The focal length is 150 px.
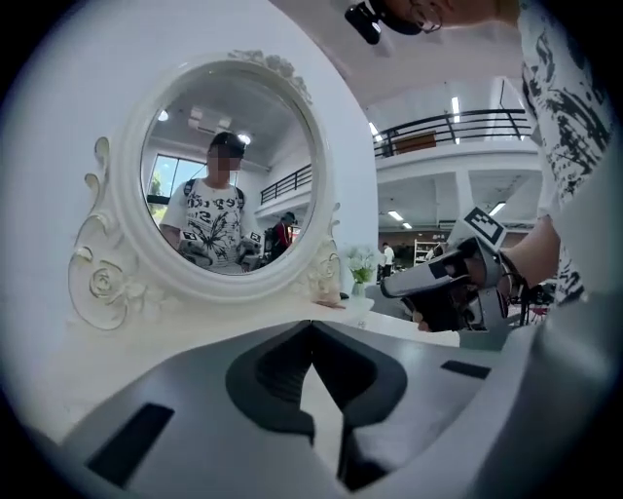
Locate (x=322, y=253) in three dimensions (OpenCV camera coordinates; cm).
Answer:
(3.5, 1.2, 44.1)

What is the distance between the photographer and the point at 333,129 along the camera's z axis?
0.490m

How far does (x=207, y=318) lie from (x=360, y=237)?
65.0 cm

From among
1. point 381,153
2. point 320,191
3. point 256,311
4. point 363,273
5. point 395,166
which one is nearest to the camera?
point 256,311

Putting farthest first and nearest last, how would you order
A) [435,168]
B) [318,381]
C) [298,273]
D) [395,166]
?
[395,166]
[435,168]
[298,273]
[318,381]

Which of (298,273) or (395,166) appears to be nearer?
(298,273)

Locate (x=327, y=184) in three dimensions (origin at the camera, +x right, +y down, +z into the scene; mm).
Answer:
(51, -203, 433)

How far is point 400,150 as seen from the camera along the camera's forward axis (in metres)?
2.340

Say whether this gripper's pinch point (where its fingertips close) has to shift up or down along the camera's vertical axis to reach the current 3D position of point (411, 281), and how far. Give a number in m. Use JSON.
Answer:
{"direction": "up", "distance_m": 0.021}

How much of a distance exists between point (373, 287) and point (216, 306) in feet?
2.700

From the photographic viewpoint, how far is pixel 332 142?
0.485 metres

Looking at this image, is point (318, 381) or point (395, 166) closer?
point (318, 381)

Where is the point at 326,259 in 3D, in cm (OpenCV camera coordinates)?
(4.7, 3.1, 45.1)

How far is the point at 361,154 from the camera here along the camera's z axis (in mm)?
733

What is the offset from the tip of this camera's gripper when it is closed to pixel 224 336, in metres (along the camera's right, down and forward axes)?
(-0.167, 0.106, 0.113)

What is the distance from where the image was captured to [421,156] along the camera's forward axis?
1.878 m

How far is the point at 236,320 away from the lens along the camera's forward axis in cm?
26.4

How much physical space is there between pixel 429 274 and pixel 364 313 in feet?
0.946

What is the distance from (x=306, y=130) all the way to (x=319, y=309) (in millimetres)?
557

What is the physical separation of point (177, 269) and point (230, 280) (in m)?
0.094

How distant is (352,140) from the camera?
64.4cm

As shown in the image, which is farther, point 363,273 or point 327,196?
point 363,273

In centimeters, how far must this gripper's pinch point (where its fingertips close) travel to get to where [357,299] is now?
39.4

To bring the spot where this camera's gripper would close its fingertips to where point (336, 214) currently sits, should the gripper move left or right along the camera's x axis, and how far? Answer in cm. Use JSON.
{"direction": "right", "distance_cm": 7.7}

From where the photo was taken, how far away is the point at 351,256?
495 mm

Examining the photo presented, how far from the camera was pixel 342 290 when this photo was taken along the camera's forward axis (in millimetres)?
519

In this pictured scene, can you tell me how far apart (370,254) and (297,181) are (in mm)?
343
